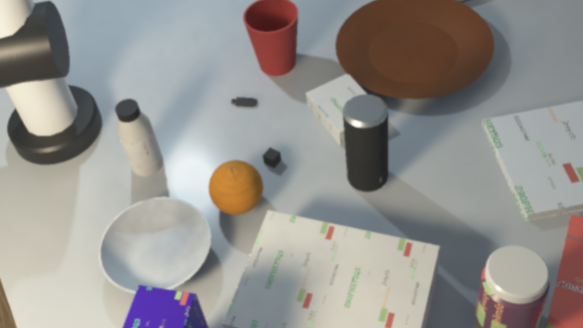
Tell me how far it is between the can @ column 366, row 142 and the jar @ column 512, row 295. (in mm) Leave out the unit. 247
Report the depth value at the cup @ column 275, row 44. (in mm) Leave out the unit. 1090
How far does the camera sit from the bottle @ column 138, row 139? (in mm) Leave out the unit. 996
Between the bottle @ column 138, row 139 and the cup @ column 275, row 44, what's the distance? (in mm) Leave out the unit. 241
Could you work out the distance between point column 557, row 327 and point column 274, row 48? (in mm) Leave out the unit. 521
